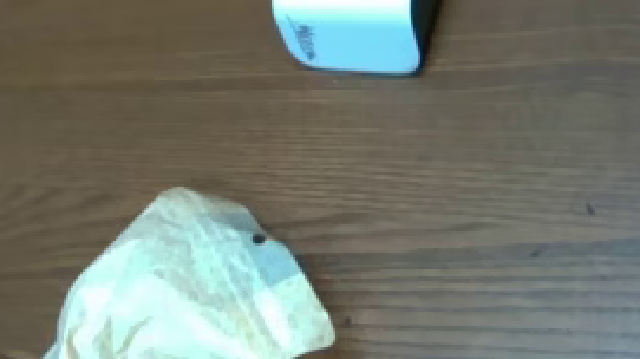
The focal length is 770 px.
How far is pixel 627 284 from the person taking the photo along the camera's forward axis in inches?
15.06

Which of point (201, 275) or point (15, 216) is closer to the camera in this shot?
point (201, 275)

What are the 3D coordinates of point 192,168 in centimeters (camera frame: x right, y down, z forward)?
(-8.6, -0.7, 51.2)

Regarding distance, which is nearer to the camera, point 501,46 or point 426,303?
point 426,303

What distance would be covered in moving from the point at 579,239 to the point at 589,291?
0.092 feet

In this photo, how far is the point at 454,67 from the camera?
473mm

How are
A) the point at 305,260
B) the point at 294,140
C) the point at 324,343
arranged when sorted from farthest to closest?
the point at 294,140 → the point at 305,260 → the point at 324,343

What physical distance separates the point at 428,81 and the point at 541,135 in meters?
0.079

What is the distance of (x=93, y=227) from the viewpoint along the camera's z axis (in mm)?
520

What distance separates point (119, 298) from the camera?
0.402 metres

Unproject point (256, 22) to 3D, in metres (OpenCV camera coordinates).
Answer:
(-0.046, -0.112, 0.550)

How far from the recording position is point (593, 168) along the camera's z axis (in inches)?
16.32

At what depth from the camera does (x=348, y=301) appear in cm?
42.9

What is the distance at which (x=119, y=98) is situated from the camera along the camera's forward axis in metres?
0.569

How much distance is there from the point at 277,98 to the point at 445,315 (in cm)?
18.9

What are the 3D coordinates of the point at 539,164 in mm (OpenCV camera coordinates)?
(118, -8, 426)

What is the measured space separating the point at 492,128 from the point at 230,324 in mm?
187

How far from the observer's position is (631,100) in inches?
16.70

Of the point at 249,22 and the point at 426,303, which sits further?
the point at 249,22

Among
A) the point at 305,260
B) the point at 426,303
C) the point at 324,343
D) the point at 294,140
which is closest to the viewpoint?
the point at 324,343

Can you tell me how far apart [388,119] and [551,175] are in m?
0.104

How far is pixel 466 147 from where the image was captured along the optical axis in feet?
1.466

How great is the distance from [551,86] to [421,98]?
0.244ft
